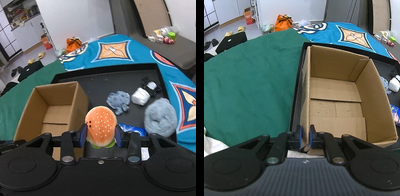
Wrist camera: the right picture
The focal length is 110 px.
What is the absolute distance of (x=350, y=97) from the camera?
0.823ft

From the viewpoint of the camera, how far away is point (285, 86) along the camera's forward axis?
0.291 m

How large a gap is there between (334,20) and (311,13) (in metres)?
0.339

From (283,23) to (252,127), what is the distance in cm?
120.8

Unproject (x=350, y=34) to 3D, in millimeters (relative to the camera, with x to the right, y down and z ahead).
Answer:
(238, -315, 453)

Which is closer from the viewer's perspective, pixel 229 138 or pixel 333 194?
pixel 333 194

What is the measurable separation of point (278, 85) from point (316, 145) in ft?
0.743

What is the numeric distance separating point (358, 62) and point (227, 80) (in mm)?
379

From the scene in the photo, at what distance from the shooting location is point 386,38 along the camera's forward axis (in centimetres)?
50.8

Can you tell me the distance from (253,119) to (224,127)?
0.087 m

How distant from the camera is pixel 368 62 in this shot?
21.4 cm

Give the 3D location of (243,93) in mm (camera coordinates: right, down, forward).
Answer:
(-161, -12, 278)

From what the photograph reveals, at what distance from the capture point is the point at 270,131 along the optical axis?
9.02 inches

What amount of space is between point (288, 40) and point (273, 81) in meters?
0.212

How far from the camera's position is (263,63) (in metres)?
0.335

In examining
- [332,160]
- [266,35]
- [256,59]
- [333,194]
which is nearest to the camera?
[333,194]

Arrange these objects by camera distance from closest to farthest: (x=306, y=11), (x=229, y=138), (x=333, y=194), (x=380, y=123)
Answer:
(x=333, y=194), (x=380, y=123), (x=229, y=138), (x=306, y=11)

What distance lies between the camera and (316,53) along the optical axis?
0.223m

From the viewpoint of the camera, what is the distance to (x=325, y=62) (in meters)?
0.238

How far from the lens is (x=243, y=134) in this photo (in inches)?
8.73

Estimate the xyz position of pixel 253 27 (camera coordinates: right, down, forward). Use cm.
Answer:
(-74.5, -109.0, 136.0)

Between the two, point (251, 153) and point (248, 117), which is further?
point (248, 117)

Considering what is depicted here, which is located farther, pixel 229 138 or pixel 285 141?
pixel 229 138
